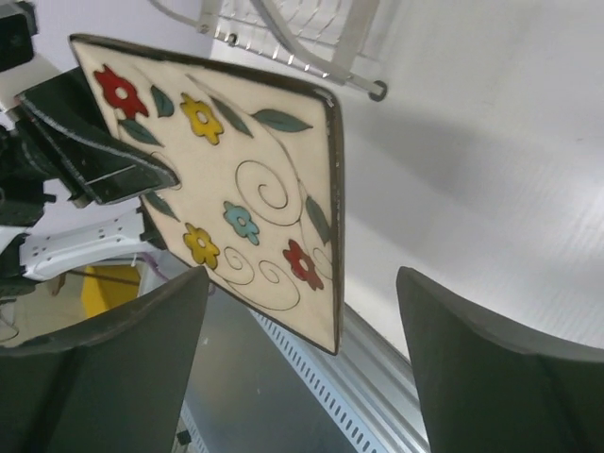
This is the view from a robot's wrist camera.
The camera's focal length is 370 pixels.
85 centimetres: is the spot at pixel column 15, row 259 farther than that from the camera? no
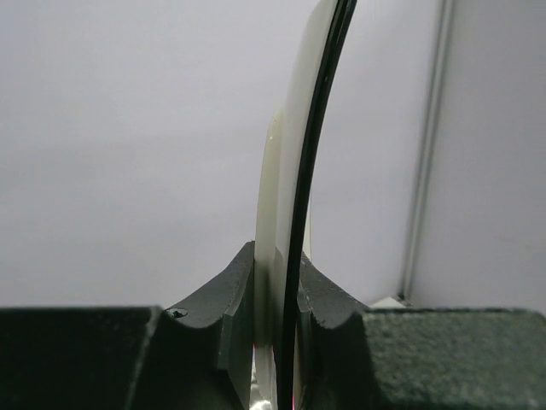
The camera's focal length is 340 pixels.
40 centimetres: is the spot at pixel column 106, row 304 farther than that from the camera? yes
